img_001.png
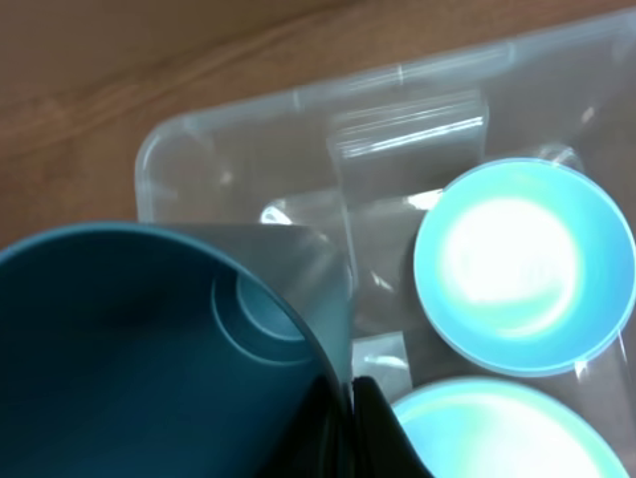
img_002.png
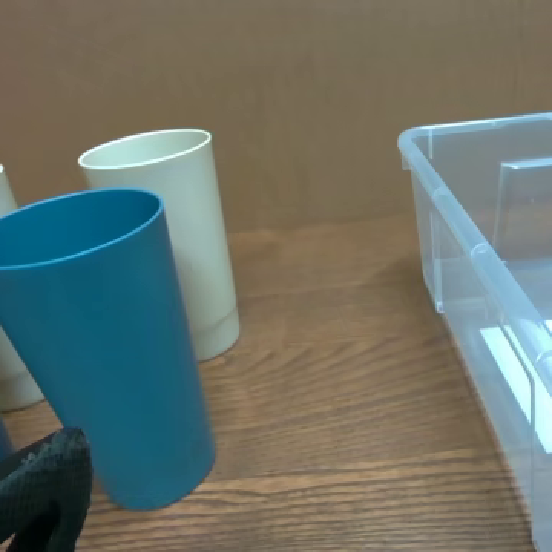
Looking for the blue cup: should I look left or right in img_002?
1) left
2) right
1)
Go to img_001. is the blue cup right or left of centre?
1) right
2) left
1)
